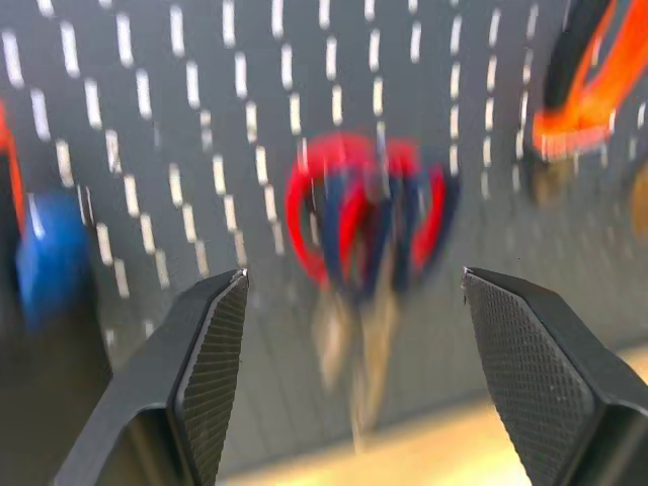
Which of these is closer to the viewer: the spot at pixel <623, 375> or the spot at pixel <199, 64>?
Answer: the spot at pixel <623, 375>
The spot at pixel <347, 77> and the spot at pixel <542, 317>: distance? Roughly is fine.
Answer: 0.15 m
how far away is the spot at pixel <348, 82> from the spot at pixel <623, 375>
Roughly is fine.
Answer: 0.17 m
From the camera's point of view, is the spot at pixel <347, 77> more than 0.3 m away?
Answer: no
